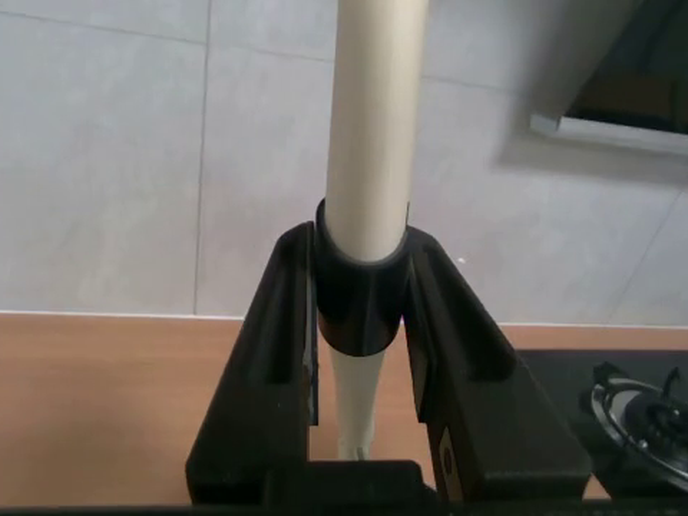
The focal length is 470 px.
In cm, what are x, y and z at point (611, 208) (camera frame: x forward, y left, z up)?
(74.7, -41.7, 7.7)

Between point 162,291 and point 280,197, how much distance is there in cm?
24.3

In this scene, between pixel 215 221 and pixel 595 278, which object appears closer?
pixel 215 221

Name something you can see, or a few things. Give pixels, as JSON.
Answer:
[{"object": "handle", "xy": [374, 129]}]

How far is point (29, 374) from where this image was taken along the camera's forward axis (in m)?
0.538

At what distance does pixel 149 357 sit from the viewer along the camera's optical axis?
2.012 ft

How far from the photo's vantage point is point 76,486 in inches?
17.15

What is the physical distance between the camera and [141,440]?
0.498 meters

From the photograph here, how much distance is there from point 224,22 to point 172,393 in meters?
0.460

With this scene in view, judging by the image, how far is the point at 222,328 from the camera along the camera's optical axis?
0.708 meters

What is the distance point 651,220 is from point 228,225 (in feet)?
2.231

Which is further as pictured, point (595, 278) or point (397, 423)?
point (595, 278)

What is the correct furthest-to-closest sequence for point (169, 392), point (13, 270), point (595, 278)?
point (595, 278) → point (13, 270) → point (169, 392)

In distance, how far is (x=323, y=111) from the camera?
2.118ft

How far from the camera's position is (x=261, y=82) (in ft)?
1.999

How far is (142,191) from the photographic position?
25.24 inches

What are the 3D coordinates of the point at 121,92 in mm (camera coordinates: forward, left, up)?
(574, 280, 208)

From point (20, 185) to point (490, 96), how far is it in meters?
0.638
